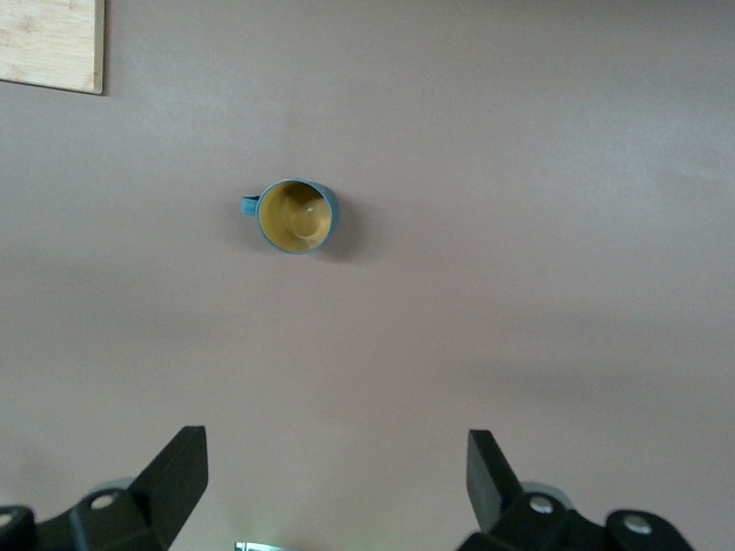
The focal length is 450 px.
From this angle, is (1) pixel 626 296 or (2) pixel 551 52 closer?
(2) pixel 551 52

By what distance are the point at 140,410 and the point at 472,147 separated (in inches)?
23.01

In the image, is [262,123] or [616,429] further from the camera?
[616,429]

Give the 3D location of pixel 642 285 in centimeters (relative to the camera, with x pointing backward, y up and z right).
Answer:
(-56.3, -1.0, 34.7)

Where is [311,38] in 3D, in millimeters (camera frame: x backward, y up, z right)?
(-528, 286, -70)

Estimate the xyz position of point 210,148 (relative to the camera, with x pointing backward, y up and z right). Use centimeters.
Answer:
(-56.0, 16.3, -20.2)

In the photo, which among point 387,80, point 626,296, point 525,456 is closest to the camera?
point 387,80

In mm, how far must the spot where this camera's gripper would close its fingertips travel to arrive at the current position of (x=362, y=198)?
429

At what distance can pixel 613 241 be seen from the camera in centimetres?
55.5

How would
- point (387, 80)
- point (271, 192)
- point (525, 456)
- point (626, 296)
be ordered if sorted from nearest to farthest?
point (271, 192) → point (387, 80) → point (626, 296) → point (525, 456)

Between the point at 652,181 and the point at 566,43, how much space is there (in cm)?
19.7

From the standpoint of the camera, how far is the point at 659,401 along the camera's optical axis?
592 millimetres

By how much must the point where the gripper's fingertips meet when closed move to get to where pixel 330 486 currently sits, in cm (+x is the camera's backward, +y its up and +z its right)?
(-48.2, -24.5, -4.8)

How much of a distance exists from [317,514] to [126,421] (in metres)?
0.311

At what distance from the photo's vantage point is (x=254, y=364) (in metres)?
0.614

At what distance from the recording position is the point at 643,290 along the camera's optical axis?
56.5 centimetres

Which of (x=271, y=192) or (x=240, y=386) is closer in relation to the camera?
(x=271, y=192)

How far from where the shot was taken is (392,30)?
20.52 inches

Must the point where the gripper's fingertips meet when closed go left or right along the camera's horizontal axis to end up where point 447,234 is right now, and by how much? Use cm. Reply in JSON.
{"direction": "right", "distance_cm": 10.8}

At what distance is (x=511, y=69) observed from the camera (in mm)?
522

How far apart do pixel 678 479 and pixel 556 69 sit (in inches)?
22.61

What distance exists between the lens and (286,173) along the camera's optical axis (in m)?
0.561

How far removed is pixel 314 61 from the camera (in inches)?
20.98

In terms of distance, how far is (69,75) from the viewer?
0.540 m

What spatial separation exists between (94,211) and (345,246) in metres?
0.336

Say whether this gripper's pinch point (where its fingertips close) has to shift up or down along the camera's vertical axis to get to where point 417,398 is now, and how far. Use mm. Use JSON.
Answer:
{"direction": "down", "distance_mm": 107}

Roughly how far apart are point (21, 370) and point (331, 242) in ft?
1.613
